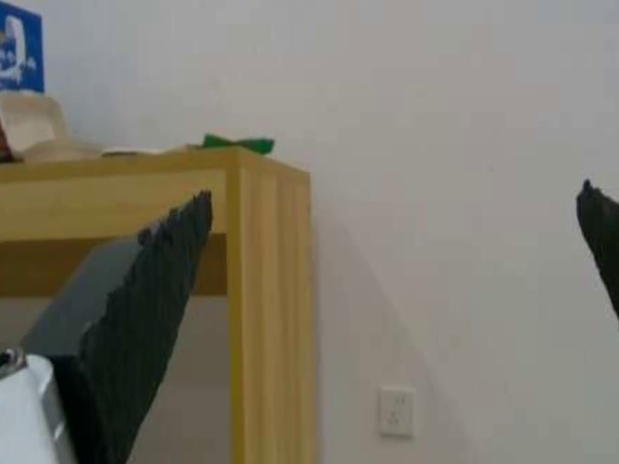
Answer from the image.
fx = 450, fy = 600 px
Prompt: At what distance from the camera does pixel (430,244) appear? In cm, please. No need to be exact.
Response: About 109 centimeters.

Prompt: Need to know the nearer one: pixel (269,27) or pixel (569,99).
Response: Pixel (569,99).

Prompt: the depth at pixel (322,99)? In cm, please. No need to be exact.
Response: About 114 centimeters.

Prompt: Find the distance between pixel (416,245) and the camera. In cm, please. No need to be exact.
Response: About 110 centimeters.

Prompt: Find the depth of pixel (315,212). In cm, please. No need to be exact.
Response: About 116 centimeters.

